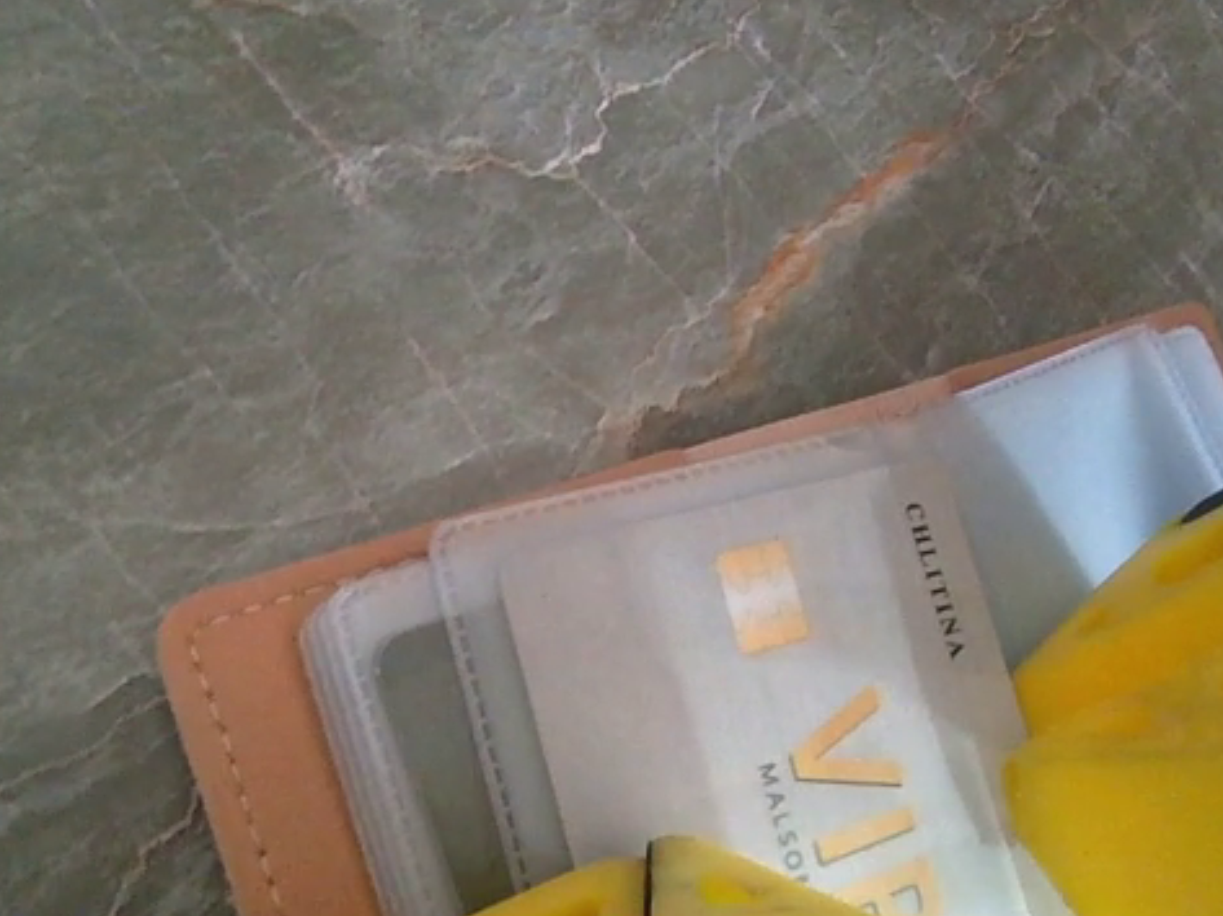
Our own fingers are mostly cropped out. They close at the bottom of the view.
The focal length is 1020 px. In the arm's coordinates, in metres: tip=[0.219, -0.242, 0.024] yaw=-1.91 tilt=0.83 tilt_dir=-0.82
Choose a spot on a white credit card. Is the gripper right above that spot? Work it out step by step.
White credit card: at (743, 679)
Where the gripper would land: (601, 887)
Gap right in the image ~ 0.011 m
Gap up in the image ~ 0.021 m
Image right, in the arm's axes = (cos(yaw), sin(yaw)) = (cos(-1.91), sin(-1.91)) = (-0.333, -0.943)
Image up, in the arm's axes = (-sin(yaw), cos(yaw)) = (0.943, -0.333)
Move = gap right * image right + gap up * image up = 0.011 * (-0.333, -0.943) + 0.021 * (0.943, -0.333) = (0.016, -0.017) m
Goal = tip + move = (0.219, -0.242) + (0.016, -0.017) = (0.235, -0.259) m
Length of the move = sqrt(0.016**2 + (-0.017)**2) = 0.023 m
Lined up (within 0.02 m)? 0.023 >= 0.02, so no
